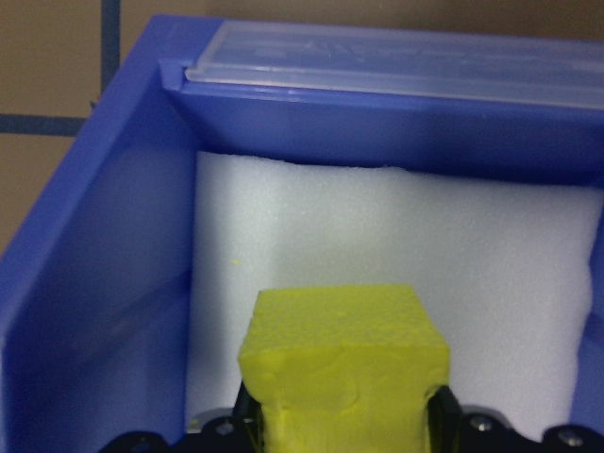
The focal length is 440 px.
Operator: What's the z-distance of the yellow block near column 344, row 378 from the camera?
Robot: 13.4 cm
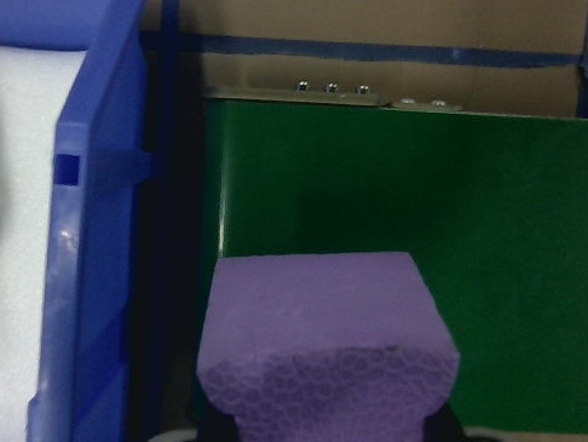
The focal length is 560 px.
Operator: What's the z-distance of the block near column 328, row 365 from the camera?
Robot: 13.2 cm
